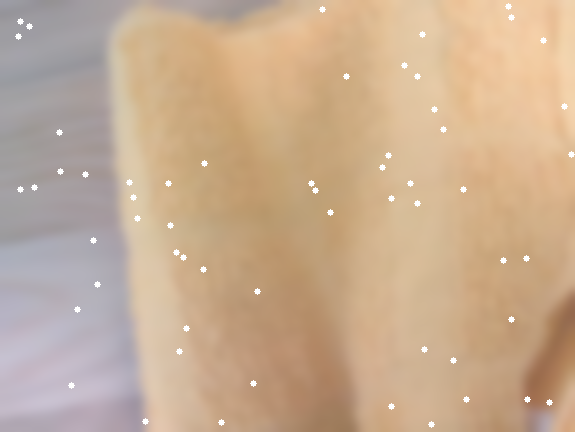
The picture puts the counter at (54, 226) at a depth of one hundred sixty-six millimetres.
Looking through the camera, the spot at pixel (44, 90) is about one hundred seventy-one millimetres away.
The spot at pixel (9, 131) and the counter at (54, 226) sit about thirty-three millimetres from each other.
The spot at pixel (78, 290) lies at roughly one hundred sixty-four millimetres from the camera.
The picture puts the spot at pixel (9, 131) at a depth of one hundred sixty-eight millimetres.
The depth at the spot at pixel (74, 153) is one hundred sixty-six millimetres.
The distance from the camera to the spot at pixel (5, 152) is one hundred sixty-eight millimetres.
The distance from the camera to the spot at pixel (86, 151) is one hundred sixty-five millimetres.
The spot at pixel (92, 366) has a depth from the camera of one hundred sixty-three millimetres.
